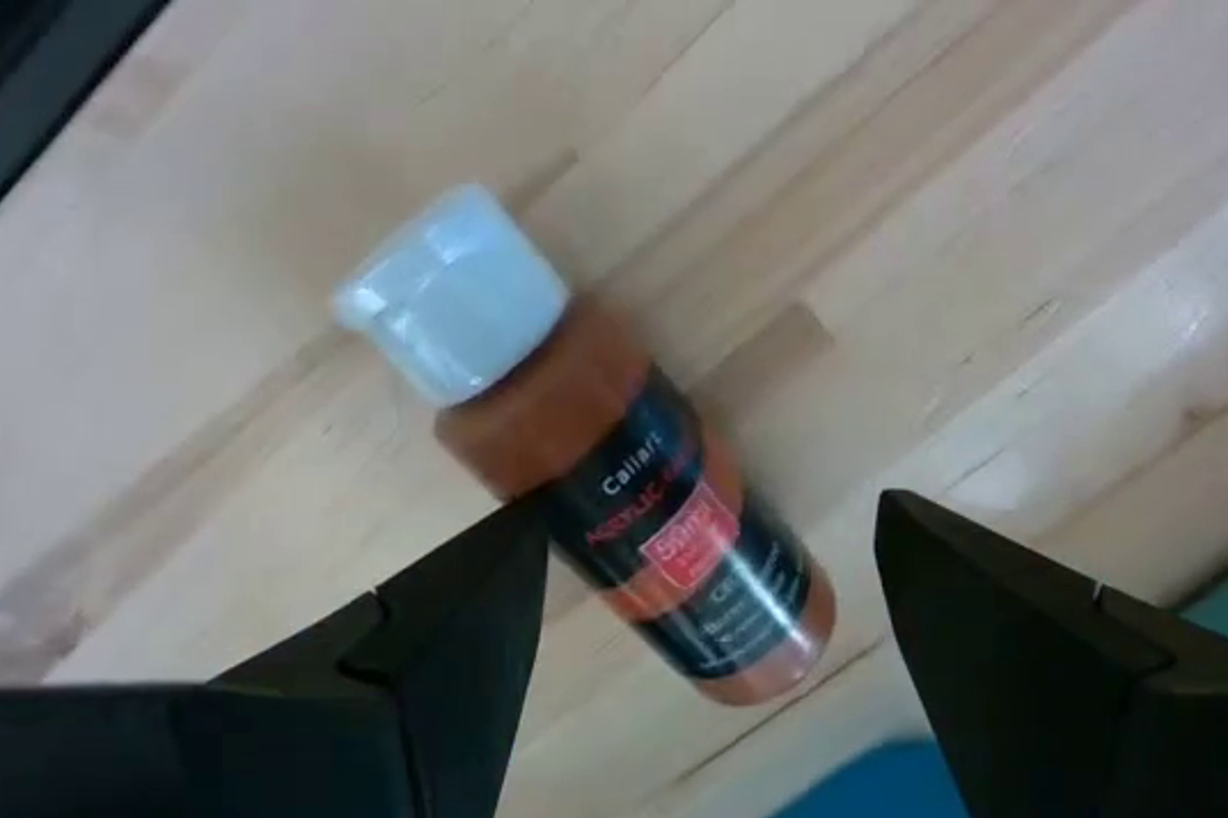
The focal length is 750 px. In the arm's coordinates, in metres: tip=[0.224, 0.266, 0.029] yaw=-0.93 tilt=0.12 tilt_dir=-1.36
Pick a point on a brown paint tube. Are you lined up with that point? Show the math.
Brown paint tube: at (573, 427)
Going straight down, the gripper lands at: (724, 514)
Error right in the image ~ -0.022 m
Error up in the image ~ 0.017 m
Image right, in the arm's axes = (cos(yaw), sin(yaw)) = (cos(-0.93), sin(-0.93)) = (0.598, -0.802)
Image up, in the arm's axes = (-sin(yaw), cos(yaw)) = (0.802, 0.598)
Move = error right * image right + error up * image up = -0.022 * (0.598, -0.802) + 0.017 * (0.802, 0.598) = (0.000, 0.028) m
Target = tip + move = (0.224, 0.266) + (0.000, 0.028) = (0.224, 0.294) m
Length of the move = sqrt(0.000**2 + 0.028**2) = 0.028 m
Lined up (within 0.02 m)? 0.028 >= 0.02, so no
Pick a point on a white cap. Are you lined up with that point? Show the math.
White cap: at (457, 296)
Going straight down, the gripper lands at: (724, 514)
Error right in the image ~ -0.037 m
Error up in the image ~ 0.034 m
Image right, in the arm's axes = (cos(yaw), sin(yaw)) = (cos(-0.93), sin(-0.93)) = (0.598, -0.802)
Image up, in the arm's axes = (-sin(yaw), cos(yaw)) = (0.802, 0.598)
Move = error right * image right + error up * image up = -0.037 * (0.598, -0.802) + 0.034 * (0.802, 0.598) = (0.005, 0.050) m
Target = tip + move = (0.224, 0.266) + (0.005, 0.050) = (0.229, 0.316) m
Length of the move = sqrt(0.005**2 + 0.050**2) = 0.050 m
Lined up (within 0.02 m)? 0.050 >= 0.02, so no
